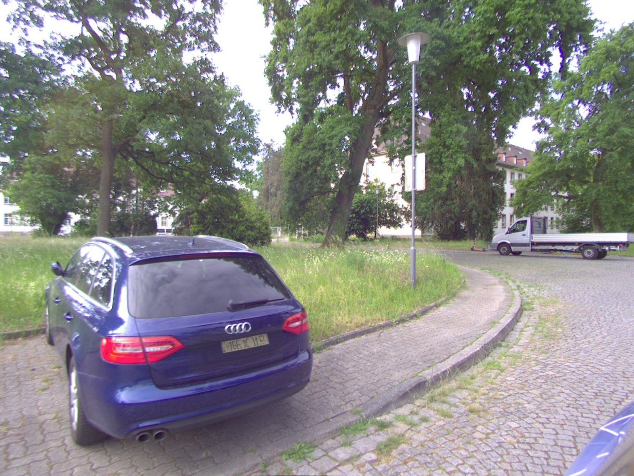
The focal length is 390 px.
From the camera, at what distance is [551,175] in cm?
4959

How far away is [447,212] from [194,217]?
27153 millimetres

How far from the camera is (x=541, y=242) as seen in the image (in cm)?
2331

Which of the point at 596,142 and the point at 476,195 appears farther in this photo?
the point at 596,142

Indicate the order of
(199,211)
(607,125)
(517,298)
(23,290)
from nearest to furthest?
(23,290), (517,298), (199,211), (607,125)

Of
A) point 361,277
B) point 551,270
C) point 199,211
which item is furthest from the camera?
point 199,211

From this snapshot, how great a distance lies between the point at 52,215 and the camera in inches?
1583

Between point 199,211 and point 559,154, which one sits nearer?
point 199,211

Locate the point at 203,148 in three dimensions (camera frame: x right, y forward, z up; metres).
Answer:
(-7.26, 24.82, 5.50)

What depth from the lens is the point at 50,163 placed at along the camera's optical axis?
38016 millimetres

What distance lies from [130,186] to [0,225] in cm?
5223

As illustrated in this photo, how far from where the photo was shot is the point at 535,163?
45096 millimetres

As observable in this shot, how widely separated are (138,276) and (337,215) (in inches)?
780

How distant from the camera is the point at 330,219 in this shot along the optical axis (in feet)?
76.1

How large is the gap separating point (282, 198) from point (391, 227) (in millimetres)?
35511

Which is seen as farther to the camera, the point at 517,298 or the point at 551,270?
the point at 551,270

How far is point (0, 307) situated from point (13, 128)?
16.4 metres

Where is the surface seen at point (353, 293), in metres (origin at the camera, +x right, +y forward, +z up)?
(0.64, 6.95, -0.94)

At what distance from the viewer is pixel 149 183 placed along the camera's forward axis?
26.6 m

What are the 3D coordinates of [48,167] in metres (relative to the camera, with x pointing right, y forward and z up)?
(-31.30, 44.21, 7.83)

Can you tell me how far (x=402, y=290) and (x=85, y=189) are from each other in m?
40.9

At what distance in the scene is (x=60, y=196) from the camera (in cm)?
3826

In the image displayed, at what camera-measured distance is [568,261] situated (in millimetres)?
18580
